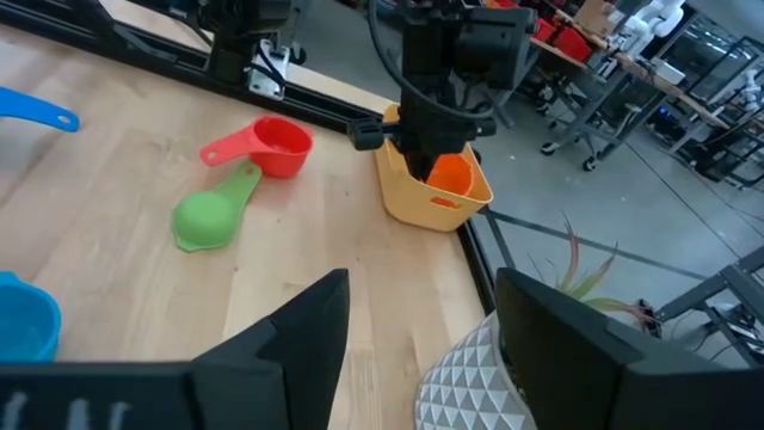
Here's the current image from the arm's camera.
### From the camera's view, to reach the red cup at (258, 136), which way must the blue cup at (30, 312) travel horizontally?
Right

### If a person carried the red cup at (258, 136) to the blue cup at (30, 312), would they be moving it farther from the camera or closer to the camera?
Closer

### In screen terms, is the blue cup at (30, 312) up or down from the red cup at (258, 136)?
Down

